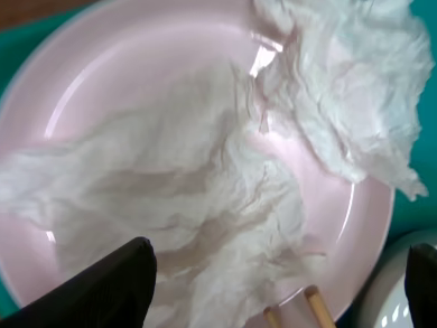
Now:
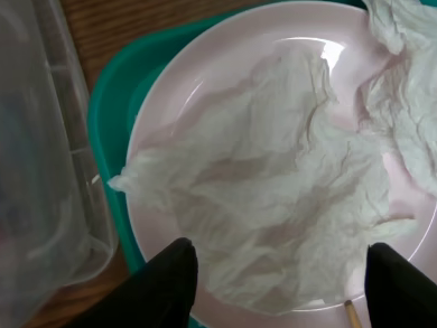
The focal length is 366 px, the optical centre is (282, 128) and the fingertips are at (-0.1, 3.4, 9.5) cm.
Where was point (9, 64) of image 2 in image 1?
out of view
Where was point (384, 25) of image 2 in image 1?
[270, 2]
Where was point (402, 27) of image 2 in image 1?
[288, 2]
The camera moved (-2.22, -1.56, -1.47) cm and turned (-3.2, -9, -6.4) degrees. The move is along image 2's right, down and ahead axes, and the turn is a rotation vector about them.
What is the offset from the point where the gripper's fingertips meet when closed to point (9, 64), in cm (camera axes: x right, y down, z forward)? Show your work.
In image 1: out of view, so can't triangulate
Depth ~ 17.0 cm
Right of the camera ~ -12.9 cm
Down from the camera ~ -3.0 cm
From the fingertips = (right, down, depth) - fingertips = (-12.9, -3.0, 17.0) - (-0.1, 3.4, 9.5) = (-12.8, -6.4, 7.5) cm
Between the fingers? no
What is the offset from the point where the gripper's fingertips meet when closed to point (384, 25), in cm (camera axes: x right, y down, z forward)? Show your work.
In image 1: (270, 2)
Lens distortion: small
With the camera's turn undone = (270, 2) rotated by (3.2, 9, 6.4) degrees = (344, -20)
Parallax in y = -20 - 25 = -45 px
Pixels from centre = -20 - 128 = -148 px
Depth = (focal length * move down - pixels from centre * move ahead) / parallax = (366 * (-1.56) - (-148) * (-1.47)) / (-45) = (-570.96 - 217.56) / (-45) = -788.52 / (-45) = 17.5 cm
Right of the camera = (x - centre x) * depth / focal length = (384 - 282) * 17.5 / 366 = 4.9 cm
Down from the camera = (y - centre y) * depth / focal length = (25 - 128) * 17.5 / 366 = -4.9 cm
From the fingertips = (right, down, depth) - fingertips = (4.9, -4.9, 17.5) - (-0.1, 3.4, 9.5) = (5.0, -8.3, 8.0) cm
Between the fingers? no
